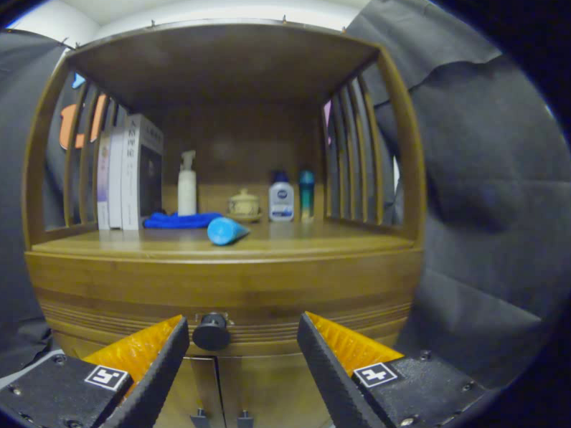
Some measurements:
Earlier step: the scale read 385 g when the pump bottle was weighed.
Say the depth of the point at <199, 87>. Use a full sentence.
The distance between the lens and the point at <199, 87> is 17.7 in.
Relative to the camera, is the blue tube at pixel <227, 231> nearer than the drawer at pixel <222, 300>? (yes/no)
No.
What's the camera's distance to the small lidded jar at pixel <244, 205>? Use a full sentence.
From where the picture was taken, the small lidded jar at pixel <244, 205> is about 20.4 in away.
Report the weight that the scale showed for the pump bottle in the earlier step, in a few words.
385 g
the blue cloth at pixel <179, 220> or the pump bottle at pixel <187, 185> nearer to camera
Use a full sentence.
In this photo, of the blue cloth at pixel <179, 220> and the pump bottle at pixel <187, 185>, the one closer to the camera is the blue cloth.
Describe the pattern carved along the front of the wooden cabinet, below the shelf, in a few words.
Horizontal parallel grooves
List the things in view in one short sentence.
A wooden cabinet holds books, a pump bottle, a blue cloth, a light blue tube, a small lidded jar and two other bottles, with gripper fingers in front.
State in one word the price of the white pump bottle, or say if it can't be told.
Unknown
